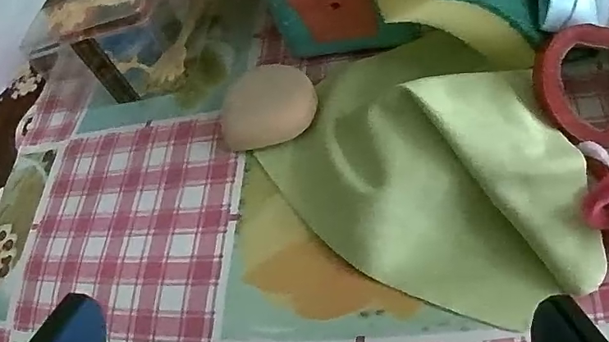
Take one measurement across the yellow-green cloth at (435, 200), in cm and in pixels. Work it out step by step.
Real size ~ 9.8 cm
Edges: (348, 263), (544, 122)
Size in the image = sqrt((544 - 348)**2 + (263 - 122)**2) = 241 px
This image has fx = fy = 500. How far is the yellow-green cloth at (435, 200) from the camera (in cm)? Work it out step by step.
Distance from the camera = focal length * real size / size in the image = 500 * 9.8 / 241 = 20.3 cm
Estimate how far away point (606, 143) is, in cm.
18.5
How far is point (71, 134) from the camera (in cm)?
29.9
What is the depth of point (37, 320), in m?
0.22
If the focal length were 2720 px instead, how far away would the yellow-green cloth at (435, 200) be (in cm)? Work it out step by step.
Distance from the camera = focal length * real size / size in the image = 2720 * 9.8 / 241 = 110.6 cm
